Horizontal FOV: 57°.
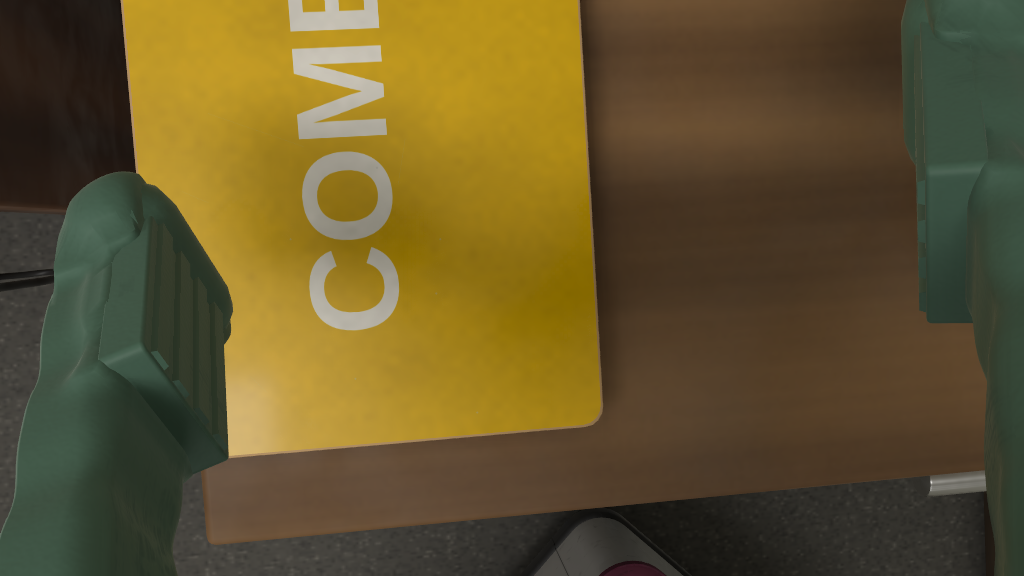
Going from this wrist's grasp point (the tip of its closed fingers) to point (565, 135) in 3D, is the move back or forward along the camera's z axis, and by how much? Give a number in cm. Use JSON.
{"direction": "forward", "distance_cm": 5.3}

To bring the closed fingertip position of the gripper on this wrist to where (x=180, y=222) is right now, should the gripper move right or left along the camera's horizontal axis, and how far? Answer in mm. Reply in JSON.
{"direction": "left", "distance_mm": 50}

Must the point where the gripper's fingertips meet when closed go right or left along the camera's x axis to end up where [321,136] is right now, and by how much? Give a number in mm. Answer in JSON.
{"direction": "left", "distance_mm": 39}

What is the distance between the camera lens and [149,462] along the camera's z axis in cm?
10.7

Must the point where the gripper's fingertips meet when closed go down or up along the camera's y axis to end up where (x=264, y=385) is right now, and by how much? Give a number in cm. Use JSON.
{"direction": "down", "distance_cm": 3.8}

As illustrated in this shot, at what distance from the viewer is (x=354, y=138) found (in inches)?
7.20

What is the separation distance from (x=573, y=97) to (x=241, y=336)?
3.17 inches

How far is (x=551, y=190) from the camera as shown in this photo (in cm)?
18.8

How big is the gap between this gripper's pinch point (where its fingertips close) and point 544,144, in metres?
0.05

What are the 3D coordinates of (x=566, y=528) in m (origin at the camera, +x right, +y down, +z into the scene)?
(0.056, 0.247, 0.965)

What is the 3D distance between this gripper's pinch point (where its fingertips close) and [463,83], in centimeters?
5.6

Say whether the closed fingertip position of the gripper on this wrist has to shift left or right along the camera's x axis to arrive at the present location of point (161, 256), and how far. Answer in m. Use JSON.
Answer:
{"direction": "left", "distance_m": 0.049}

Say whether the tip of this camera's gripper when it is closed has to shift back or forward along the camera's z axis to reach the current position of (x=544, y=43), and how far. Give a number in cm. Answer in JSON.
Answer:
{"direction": "forward", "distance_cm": 5.2}

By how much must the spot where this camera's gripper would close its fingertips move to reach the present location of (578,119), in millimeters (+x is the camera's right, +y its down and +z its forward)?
(11, -15, 53)

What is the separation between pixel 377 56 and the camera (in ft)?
0.60

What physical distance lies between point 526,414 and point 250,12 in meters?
0.10

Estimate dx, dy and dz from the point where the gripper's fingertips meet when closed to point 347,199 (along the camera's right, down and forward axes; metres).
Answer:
(-0.034, 0.002, 0.049)

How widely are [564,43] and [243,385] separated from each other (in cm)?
9.2

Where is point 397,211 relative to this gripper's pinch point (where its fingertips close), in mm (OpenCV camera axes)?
(-25, 4, 50)

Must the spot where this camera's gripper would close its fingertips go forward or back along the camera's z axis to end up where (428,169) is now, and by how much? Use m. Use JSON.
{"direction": "forward", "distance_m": 0.051}
